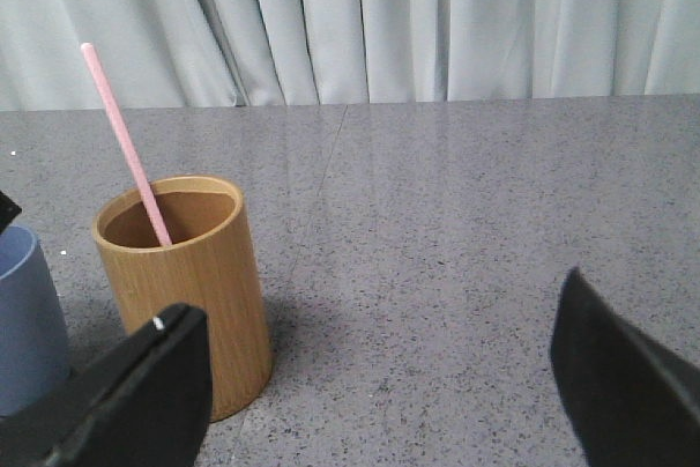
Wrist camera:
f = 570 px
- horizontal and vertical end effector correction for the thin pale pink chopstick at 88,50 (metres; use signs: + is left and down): (+0.17, -0.03)
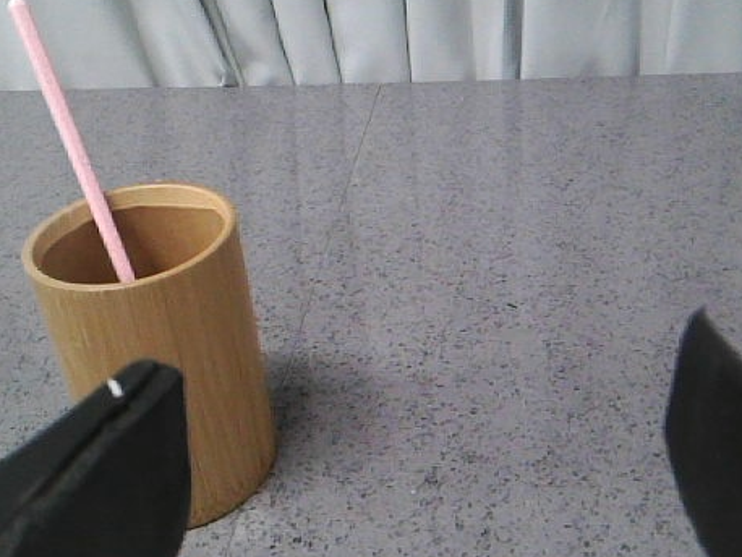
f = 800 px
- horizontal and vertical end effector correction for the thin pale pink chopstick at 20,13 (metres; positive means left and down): (+0.16, -0.02)
